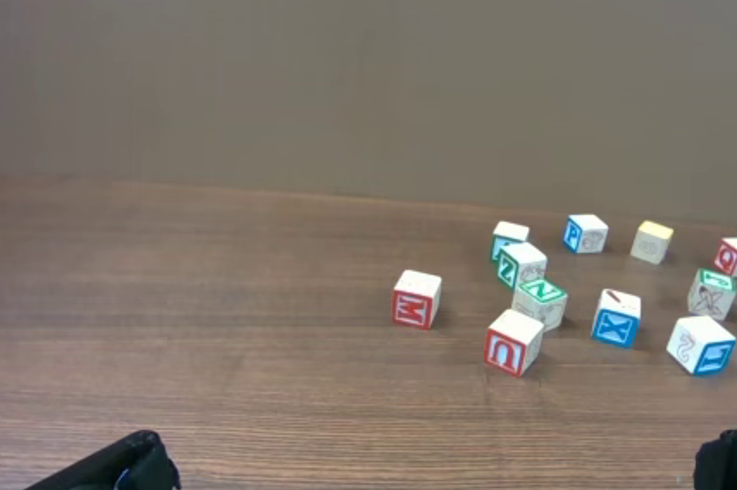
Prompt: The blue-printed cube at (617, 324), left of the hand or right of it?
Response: right

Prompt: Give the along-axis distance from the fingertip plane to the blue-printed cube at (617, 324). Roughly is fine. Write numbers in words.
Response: twenty-nine centimetres

